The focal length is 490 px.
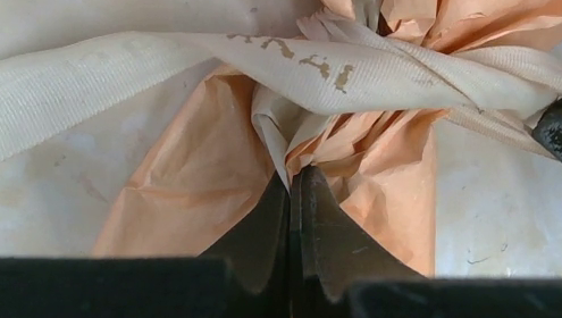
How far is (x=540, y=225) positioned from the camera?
21.4cm

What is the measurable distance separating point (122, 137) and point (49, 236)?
1.41 inches

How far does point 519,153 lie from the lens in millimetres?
203

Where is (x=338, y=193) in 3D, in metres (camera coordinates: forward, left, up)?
(0.141, -0.017, -0.010)

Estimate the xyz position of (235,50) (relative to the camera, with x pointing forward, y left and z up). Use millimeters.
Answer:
(124, 12, 28)

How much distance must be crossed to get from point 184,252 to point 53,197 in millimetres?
42

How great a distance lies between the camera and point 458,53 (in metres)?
0.13

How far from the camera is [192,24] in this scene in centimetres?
15.0

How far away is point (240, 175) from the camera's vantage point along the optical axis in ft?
0.52

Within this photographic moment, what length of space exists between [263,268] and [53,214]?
9.6 centimetres

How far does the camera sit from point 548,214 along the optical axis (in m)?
0.21

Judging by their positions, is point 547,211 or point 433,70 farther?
point 547,211

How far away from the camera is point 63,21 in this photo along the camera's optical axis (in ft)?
0.46

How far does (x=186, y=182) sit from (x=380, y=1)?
0.08 metres

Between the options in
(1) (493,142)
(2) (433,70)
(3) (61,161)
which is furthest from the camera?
(1) (493,142)

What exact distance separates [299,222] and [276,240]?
12 mm

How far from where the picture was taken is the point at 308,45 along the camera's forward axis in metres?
0.12

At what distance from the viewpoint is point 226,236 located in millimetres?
94

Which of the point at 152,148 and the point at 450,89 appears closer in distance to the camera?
the point at 450,89

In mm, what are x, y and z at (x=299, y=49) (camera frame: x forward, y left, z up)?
(120, -5, 27)

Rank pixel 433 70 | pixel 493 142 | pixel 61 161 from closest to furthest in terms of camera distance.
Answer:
pixel 433 70 < pixel 61 161 < pixel 493 142

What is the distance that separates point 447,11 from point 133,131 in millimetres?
98
